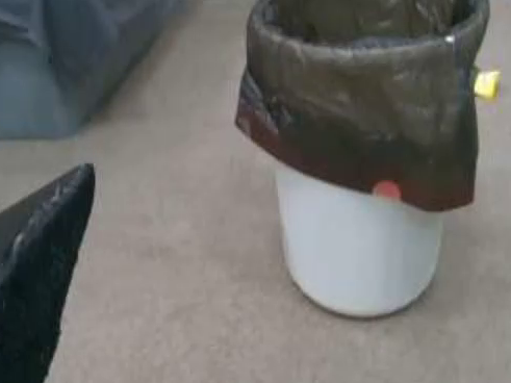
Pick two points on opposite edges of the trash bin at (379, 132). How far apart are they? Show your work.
Actual span ≈ 25.5 cm
Opposite edges: (237, 121), (476, 141)
Apparent span = √((476 - 237)² + (141 - 121)²) = 240 px
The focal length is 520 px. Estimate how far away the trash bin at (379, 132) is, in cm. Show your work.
Depth = focal length · actual span / apparent span = 520 · 25.5 / 240 = 55.2 cm
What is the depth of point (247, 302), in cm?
63.2
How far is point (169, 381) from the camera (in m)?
0.56
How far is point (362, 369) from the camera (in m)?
0.54
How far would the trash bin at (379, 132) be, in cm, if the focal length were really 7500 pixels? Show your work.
Depth = focal length · actual span / apparent span = 7500 · 25.5 / 240 = 796.9 cm
